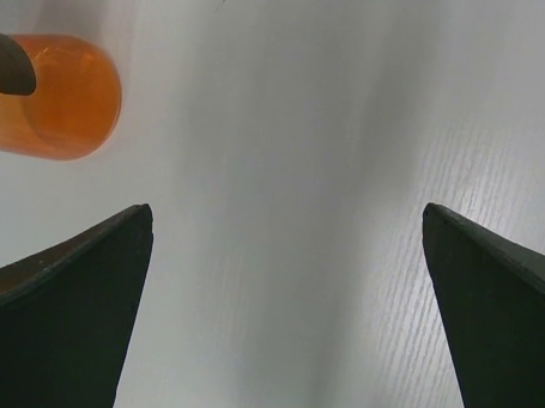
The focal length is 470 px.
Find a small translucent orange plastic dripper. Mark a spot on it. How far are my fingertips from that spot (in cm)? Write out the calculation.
Where the fingertips would meet: pixel (285, 213), depth ≈ 14.9 cm
Small translucent orange plastic dripper: pixel (61, 121), depth ≈ 29.1 cm
Ahead = object depth - fingertip depth = 29.1 - 14.9 = 14.2 cm
Right of the fingertips ≈ -14.1 cm
Down from the fingertips ≈ -4.1 cm
Distance = sqrt(ahead^2 + right^2 + down^2) = sqrt(14.2^2 + (-14.1)^2 + (-4.1)^2) = 20.4 cm
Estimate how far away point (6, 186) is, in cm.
36.2
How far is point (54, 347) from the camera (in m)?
0.087
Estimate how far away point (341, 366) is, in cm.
31.5
